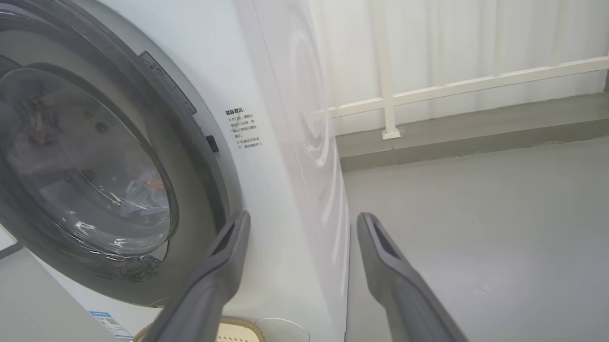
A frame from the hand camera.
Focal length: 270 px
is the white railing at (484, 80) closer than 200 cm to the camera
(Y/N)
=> Y
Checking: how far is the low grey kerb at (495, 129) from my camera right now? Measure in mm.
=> Approximately 1062 mm
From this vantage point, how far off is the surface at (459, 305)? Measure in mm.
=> Approximately 548 mm
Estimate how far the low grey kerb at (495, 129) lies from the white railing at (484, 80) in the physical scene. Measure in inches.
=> Approximately 8 in
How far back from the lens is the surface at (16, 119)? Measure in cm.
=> Approximately 37 cm
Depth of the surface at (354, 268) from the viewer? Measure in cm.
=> Approximately 71 cm
